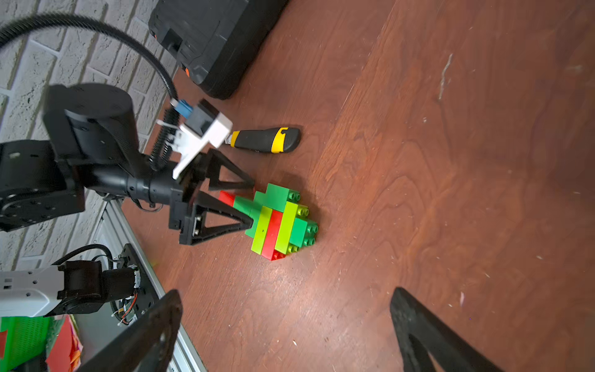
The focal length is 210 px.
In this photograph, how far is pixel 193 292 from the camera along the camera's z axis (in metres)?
0.40

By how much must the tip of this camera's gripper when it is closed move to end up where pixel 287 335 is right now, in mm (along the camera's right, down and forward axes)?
(-1, 147, 193)

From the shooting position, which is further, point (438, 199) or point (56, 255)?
point (56, 255)

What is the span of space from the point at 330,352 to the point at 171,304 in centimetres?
24.8

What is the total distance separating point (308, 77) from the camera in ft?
1.10

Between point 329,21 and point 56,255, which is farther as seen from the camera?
point 56,255

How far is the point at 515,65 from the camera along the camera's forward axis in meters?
0.21

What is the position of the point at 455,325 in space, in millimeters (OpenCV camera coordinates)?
(163, 130, 202)

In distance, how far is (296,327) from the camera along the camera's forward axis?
0.28m

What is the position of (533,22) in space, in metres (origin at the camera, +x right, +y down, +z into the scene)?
(0.246, -0.148, 0.207)

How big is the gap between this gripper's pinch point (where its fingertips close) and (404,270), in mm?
191

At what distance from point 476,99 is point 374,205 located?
0.489 ft

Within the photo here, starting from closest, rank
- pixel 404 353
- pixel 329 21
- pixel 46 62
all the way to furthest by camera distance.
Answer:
1. pixel 404 353
2. pixel 329 21
3. pixel 46 62

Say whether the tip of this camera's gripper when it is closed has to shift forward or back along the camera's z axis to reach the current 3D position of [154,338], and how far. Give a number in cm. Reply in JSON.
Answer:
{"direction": "back", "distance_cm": 2.0}

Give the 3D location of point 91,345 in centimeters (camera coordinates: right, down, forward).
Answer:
(-52.1, 40.6, 55.3)

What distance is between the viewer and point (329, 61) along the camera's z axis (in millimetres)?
321

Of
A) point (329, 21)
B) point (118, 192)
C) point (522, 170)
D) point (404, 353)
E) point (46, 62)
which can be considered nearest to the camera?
point (404, 353)

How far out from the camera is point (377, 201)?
0.838 ft

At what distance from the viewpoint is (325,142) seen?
303 mm

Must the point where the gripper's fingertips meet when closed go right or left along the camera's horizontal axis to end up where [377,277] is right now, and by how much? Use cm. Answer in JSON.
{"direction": "right", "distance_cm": 10.5}

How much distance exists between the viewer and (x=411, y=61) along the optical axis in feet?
0.85

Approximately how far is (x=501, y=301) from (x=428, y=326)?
7.55 inches

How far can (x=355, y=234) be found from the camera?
0.26m

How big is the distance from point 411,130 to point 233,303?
0.35 metres

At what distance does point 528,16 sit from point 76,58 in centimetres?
78.7

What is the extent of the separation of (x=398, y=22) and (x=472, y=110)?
0.15 meters
